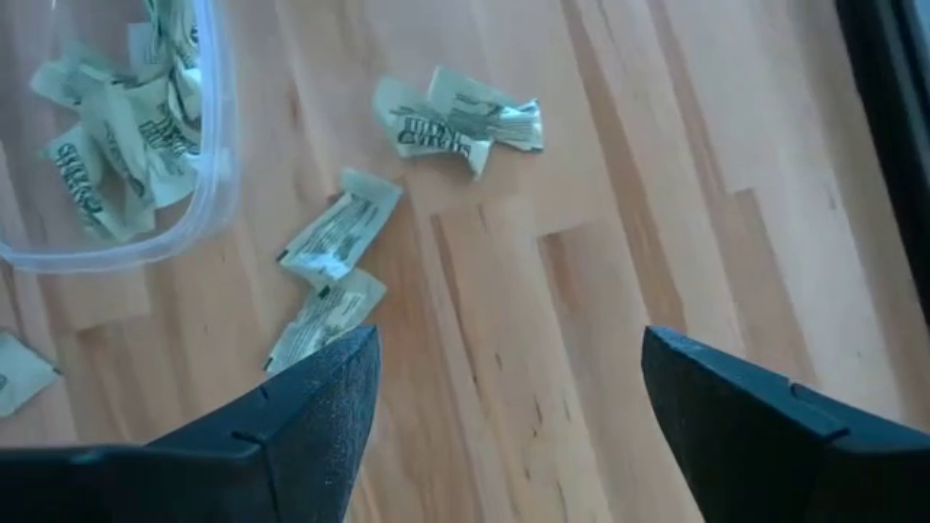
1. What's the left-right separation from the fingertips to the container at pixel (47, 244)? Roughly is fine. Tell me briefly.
About 20 cm to the left, I think.
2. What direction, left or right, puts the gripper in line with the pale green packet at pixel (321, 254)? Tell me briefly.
That's left.
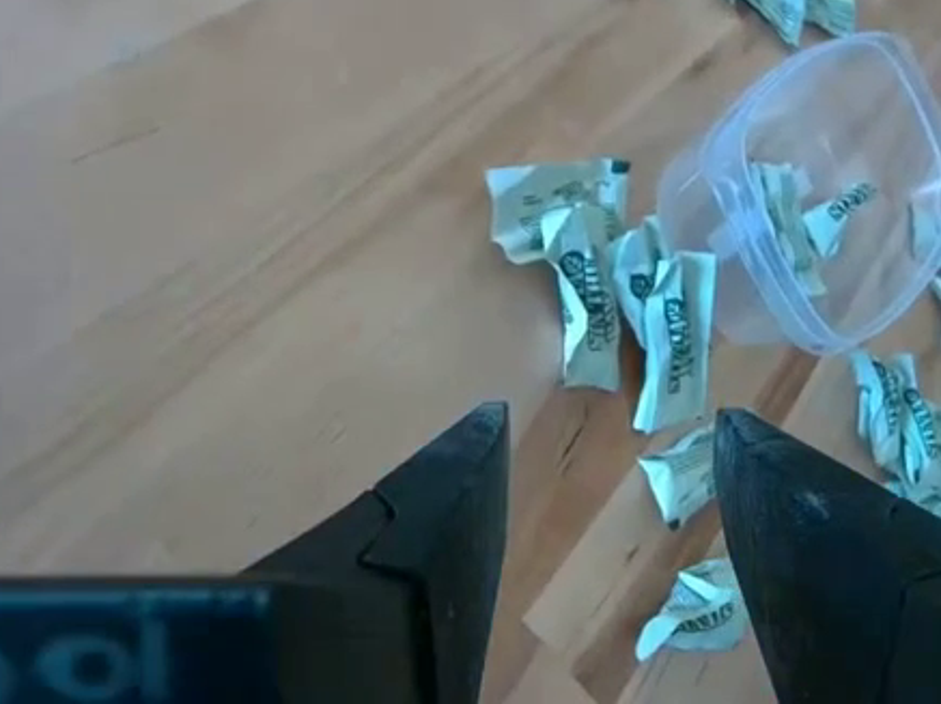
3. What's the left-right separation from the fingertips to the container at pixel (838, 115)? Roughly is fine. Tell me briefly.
About 13 cm to the right, I think.
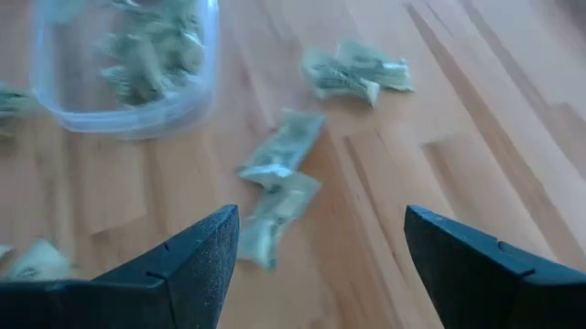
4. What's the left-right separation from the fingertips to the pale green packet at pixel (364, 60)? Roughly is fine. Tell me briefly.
About 4 cm to the right, I think.
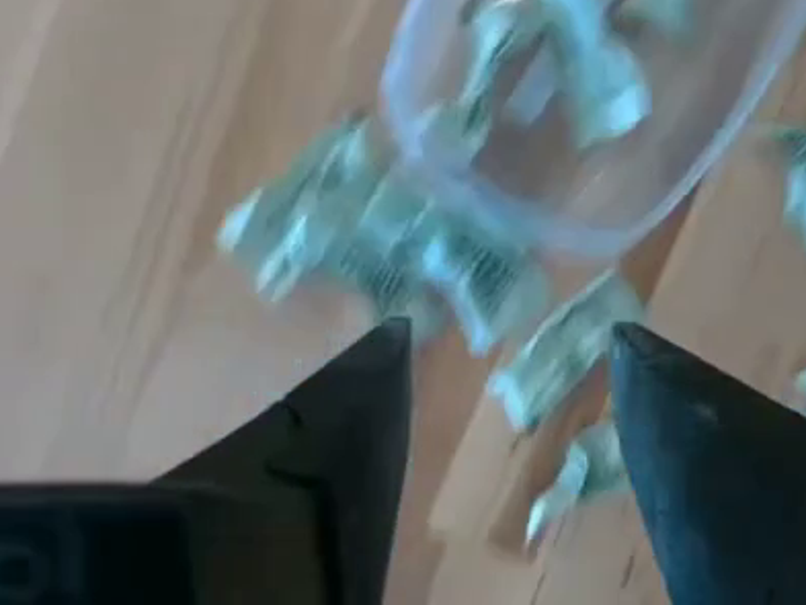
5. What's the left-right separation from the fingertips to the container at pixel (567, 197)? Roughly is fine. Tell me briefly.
About 3 cm to the right, I think.
